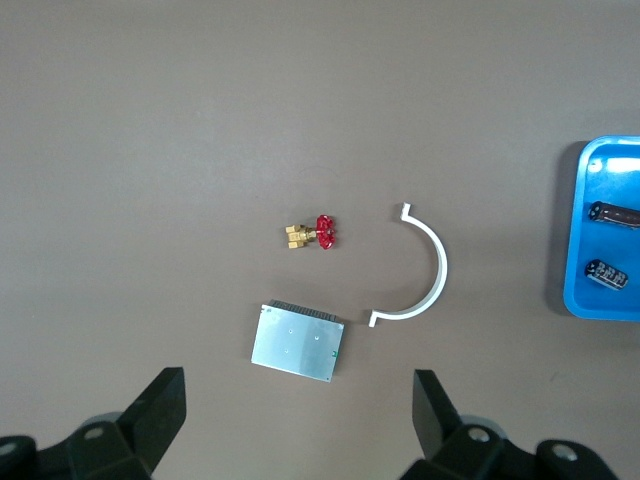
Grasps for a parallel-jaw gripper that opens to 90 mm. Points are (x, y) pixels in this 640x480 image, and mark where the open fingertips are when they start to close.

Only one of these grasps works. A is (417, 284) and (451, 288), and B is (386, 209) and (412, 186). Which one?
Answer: A

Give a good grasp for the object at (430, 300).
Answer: [[428, 276], [448, 281]]

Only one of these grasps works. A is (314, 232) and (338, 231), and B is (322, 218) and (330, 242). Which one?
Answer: A

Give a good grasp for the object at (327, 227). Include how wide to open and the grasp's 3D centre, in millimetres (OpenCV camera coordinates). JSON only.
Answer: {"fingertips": [[311, 233], [339, 228]], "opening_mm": 43, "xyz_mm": [4, -20, 600]}

